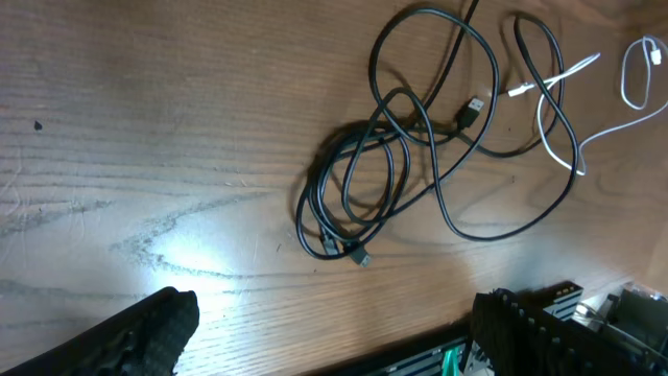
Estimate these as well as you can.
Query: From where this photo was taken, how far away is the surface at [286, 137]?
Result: about 25.0 cm
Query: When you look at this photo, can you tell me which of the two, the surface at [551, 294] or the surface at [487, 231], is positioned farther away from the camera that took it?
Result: the surface at [551, 294]
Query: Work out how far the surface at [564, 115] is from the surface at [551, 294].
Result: about 32.3 cm
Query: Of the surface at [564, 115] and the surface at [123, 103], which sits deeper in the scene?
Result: the surface at [564, 115]
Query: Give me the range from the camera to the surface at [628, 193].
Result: about 60.1 cm
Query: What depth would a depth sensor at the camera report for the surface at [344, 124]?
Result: about 27.0 cm
